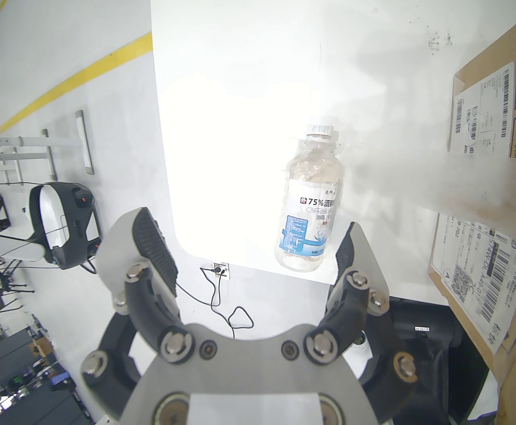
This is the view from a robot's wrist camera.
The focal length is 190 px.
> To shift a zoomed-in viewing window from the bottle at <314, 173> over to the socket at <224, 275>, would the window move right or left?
left
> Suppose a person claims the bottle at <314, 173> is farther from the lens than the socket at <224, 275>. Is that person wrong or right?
wrong
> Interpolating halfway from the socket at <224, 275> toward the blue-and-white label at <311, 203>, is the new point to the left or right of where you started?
right
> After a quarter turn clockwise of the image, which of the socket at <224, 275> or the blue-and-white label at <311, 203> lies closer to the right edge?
the blue-and-white label
